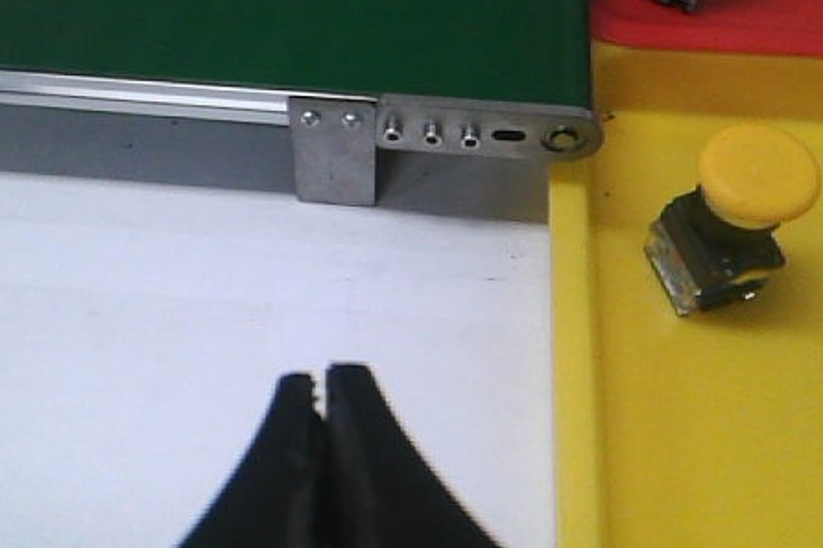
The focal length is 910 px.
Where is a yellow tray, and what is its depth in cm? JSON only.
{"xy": [737, 436], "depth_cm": 32.5}
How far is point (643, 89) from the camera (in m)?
0.399
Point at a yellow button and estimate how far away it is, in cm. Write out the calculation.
Position in the image: (757, 172)
Edges: (704, 190), (814, 158)
Size in pixels = √((814 - 704)² + (190 - 158)²) = 115 px
True size ≈ 3.6 cm
Depth = focal length · true size / size in pixels = 910 · 3.6 / 115 = 28.5 cm
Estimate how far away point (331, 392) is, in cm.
10.6
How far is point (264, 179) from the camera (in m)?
0.397
